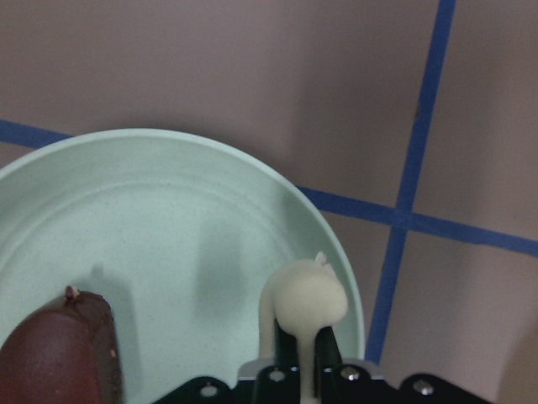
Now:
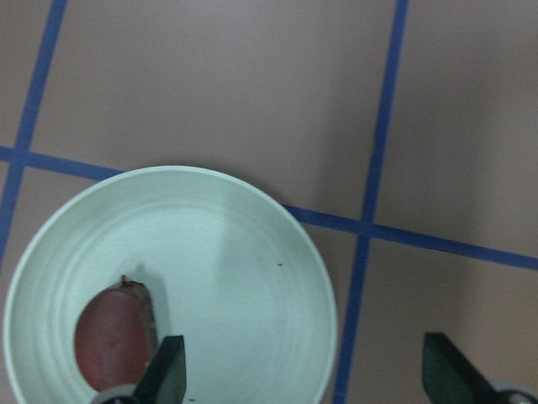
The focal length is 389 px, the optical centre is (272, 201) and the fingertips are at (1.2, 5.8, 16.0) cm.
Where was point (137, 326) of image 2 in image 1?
[86, 362]
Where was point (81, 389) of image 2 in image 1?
out of view
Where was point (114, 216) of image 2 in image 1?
[59, 201]
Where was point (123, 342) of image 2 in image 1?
[65, 387]
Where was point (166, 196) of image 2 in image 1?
[135, 172]
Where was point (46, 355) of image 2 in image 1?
out of view
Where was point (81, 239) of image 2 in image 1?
[10, 233]
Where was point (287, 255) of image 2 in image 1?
[300, 255]
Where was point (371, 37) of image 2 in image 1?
out of view
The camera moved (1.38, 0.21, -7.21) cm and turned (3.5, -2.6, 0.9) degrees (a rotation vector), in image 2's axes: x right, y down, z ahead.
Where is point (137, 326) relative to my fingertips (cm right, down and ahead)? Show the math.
Same point in image 1: (86, 362)
Lens distortion: small
With the camera's turn undone = (86, 362) rotated by (-3.5, 2.6, -0.9) degrees = (105, 390)
Shift in y = 390 - 326 = 64 px
Pixels from centre = 390 - 201 = 189 px
Depth = (focal length * move down - pixels from centre * move ahead) / shift = (389 * 0.21 - 189 * (-7.21)) / 64 = (81.69 - (-1362.69)) / 64 = 1444.38 / 64 = 22.6 cm
Right of the camera = (x - centre x) * depth / focal length = (137 - 272) * 22.6 / 389 = -7.8 cm
Down from the camera = (y - centre y) * depth / focal length = (326 - 201) * 22.6 / 389 = 7.3 cm
Offset = (right, down, depth) - fingertips = (-7.8, 7.3, 22.6) - (1.2, 5.8, 16.0) = (-9.0, 1.5, 6.6) cm
Would closing now pinch that exact spot? no
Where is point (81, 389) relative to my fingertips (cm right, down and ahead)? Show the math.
Same point in image 1: out of view, so can't triangulate
Depth ≈ 24.7 cm
Right of the camera = (x - centre x) * depth / focal length = (81 - 272) * 24.7 / 389 = -12.1 cm
Down from the camera = (y - centre y) * depth / focal length = (389 - 201) * 24.7 / 389 = 11.9 cm
Offset = (right, down, depth) - fingertips = (-12.1, 11.9, 24.7) - (1.2, 5.8, 16.0) = (-13.3, 6.1, 8.7) cm
Would closing now pinch that exact spot? no
